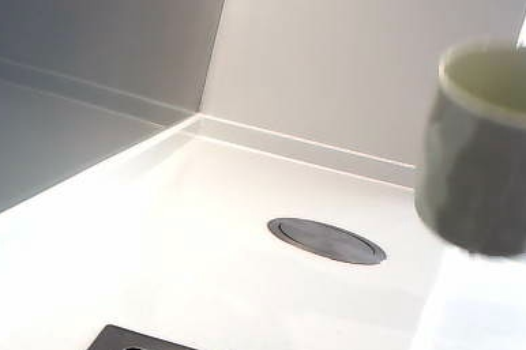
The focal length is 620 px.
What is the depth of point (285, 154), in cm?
136.3
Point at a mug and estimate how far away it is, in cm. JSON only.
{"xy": [518, 93], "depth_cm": 36.0}
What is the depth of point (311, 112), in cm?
134.8
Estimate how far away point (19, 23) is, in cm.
50.8
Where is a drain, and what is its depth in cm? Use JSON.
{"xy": [325, 240], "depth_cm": 86.7}
